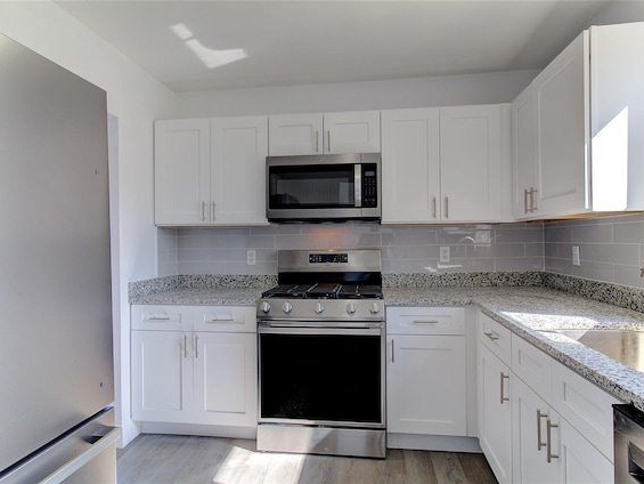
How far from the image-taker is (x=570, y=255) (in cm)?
227

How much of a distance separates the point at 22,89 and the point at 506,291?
2.47 metres

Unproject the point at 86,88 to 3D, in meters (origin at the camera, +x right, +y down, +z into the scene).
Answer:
(-0.61, -0.39, 0.95)

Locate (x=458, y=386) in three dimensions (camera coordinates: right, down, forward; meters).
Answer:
(0.77, 0.81, 2.10)

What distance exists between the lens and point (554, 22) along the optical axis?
1.99 m

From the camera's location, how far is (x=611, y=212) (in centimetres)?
162

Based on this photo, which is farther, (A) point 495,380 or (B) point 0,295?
(A) point 495,380

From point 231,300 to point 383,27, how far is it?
1752mm

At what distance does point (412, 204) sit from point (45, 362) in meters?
2.04

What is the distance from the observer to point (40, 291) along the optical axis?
80 centimetres

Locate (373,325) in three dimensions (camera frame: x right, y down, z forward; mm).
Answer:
(286, 468, 2083)

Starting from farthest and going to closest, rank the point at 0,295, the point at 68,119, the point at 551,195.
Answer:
the point at 551,195 > the point at 68,119 > the point at 0,295

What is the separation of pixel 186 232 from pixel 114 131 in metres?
0.90

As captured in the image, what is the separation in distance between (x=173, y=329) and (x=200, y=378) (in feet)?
1.11

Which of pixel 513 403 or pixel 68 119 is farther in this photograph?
pixel 513 403

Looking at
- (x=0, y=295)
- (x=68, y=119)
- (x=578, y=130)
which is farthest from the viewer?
(x=578, y=130)

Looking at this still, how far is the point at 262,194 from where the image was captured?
2484 millimetres

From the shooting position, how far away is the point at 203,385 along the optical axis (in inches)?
88.4

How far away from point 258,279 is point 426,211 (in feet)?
4.25

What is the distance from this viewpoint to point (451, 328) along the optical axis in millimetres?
2098

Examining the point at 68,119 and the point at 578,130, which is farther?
the point at 578,130

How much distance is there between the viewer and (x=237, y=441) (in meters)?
2.28

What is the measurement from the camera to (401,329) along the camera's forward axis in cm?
213
